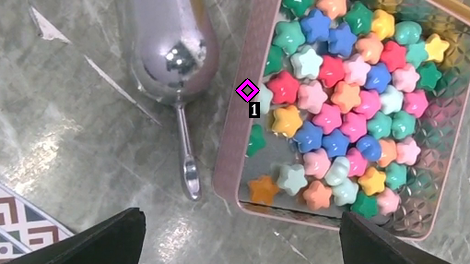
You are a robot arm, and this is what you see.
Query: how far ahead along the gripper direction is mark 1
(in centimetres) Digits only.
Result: 10.5
